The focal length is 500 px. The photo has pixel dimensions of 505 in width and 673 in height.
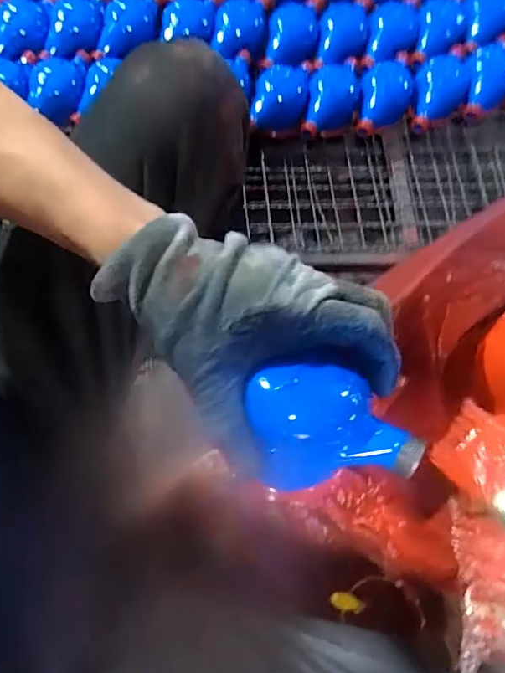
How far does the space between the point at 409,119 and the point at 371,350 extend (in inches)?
27.94

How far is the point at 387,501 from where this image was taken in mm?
653

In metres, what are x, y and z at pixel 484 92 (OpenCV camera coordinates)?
(0.370, -0.388, 0.828)

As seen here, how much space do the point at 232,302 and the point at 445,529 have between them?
0.44 meters

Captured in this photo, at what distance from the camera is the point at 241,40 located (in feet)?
2.82

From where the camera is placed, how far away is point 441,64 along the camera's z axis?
812 mm

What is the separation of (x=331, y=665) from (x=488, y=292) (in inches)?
18.25

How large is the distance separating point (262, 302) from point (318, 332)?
0.03 meters

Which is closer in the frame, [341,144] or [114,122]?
[114,122]

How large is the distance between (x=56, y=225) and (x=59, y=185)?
0.02m

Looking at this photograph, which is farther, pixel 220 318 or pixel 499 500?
pixel 220 318

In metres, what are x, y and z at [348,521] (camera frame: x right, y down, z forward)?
(0.123, 0.236, 0.629)

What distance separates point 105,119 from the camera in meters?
0.42

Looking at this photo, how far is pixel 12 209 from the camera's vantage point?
0.29 meters

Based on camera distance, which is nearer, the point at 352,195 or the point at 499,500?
the point at 499,500

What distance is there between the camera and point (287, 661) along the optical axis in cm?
37.1

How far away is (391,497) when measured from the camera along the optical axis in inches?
25.65

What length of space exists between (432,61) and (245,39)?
304 millimetres

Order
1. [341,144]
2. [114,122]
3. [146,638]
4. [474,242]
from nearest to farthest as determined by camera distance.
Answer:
[146,638], [114,122], [474,242], [341,144]

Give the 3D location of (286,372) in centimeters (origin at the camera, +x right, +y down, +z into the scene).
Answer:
(1.8, 2.0, 26.2)

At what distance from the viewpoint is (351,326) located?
25.8cm

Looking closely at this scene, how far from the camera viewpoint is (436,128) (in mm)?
845

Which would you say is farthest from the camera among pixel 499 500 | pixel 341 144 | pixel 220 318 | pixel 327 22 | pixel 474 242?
pixel 341 144
